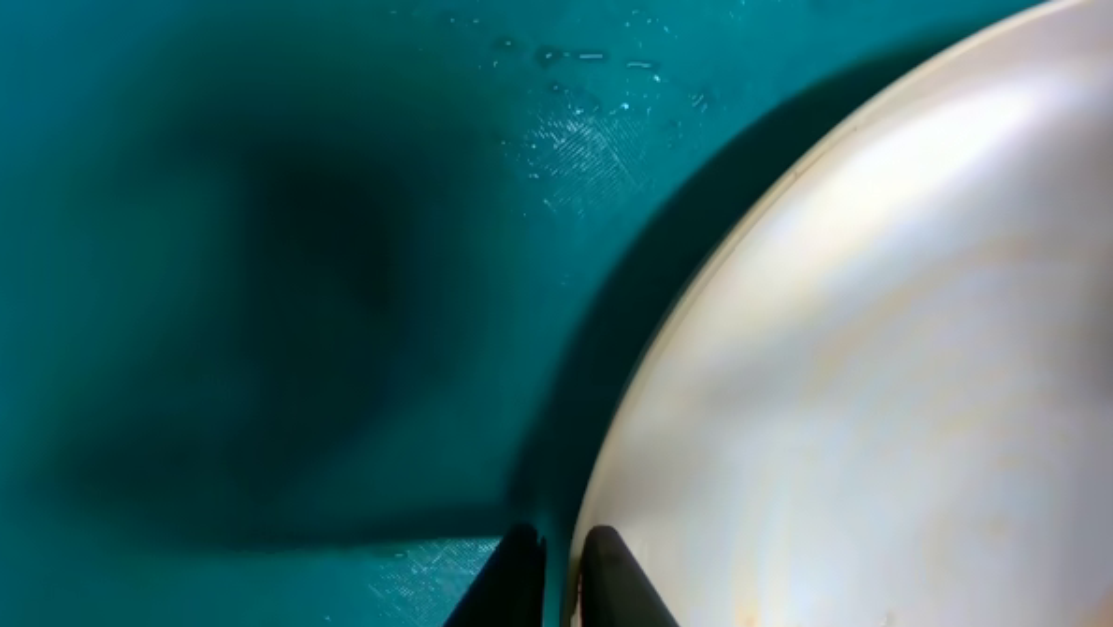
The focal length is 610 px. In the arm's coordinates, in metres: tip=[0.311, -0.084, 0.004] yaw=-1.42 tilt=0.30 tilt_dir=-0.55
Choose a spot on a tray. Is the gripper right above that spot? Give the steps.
Tray: pixel (242, 281)
Going straight down, the gripper lands at: (547, 533)
Gap right in the picture ~ -0.043 m
Gap up in the picture ~ 0.042 m
Picture right, in the arm's axes = (cos(yaw), sin(yaw)) = (cos(-1.42), sin(-1.42)) = (0.150, -0.989)
Picture up, in the arm's axes = (-sin(yaw), cos(yaw)) = (0.989, 0.150)
Move = gap right * picture right + gap up * picture up = -0.043 * (0.150, -0.989) + 0.042 * (0.989, 0.150) = (0.035, 0.049) m
New position = tip + move = (0.311, -0.084) + (0.035, 0.049) = (0.346, -0.035) m
Distance to move = sqrt(0.035**2 + 0.049**2) = 0.060 m
Lined up (within 0.02 m)? 0.060 >= 0.02, so no
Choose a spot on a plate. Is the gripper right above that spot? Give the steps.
Plate: pixel (898, 412)
Going straight down, the gripper lands at: (547, 533)
Gap right in the picture ~ 0.065 m
Gap up in the picture ~ 0.016 m
Picture right, in the arm's axes = (cos(yaw), sin(yaw)) = (cos(-1.42), sin(-1.42)) = (0.150, -0.989)
Picture up, in the arm's axes = (-sin(yaw), cos(yaw)) = (0.989, 0.150)
Move = gap right * picture right + gap up * picture up = 0.065 * (0.150, -0.989) + 0.016 * (0.989, 0.150) = (0.026, -0.062) m
New position = tip + move = (0.311, -0.084) + (0.026, -0.062) = (0.337, -0.146) m
Distance to move = sqrt(0.026**2 + (-0.062)**2) = 0.067 m
Lined up (within 0.02 m)? 0.067 >= 0.02, so no
